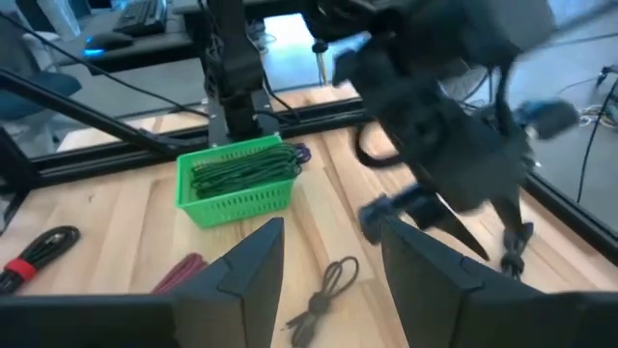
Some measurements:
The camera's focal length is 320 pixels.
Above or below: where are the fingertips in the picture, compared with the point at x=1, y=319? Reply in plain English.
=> In the picture, the fingertips are above the point at x=1, y=319.
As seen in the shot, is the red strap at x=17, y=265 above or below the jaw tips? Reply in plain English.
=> In the shot, the red strap at x=17, y=265 is below the jaw tips.
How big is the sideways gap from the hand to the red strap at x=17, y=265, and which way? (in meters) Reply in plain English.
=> Lining my fingers up with the red strap at x=17, y=265 takes a sideways move of 0.344 m left.
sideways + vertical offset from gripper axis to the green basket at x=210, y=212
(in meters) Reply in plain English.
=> The in-plane displacement from the gripper axis to the green basket at x=210, y=212 amounts to 0.130 m left and 0.125 m down.
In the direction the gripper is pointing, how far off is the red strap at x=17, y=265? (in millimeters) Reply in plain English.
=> Measured along the approach axis, the fingertips are short of the red strap at x=17, y=265 by 205 mm.
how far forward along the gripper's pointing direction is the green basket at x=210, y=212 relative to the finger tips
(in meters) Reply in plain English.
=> The along-axis distance from the fingertips to the green basket at x=210, y=212 works out to 0.255 m.
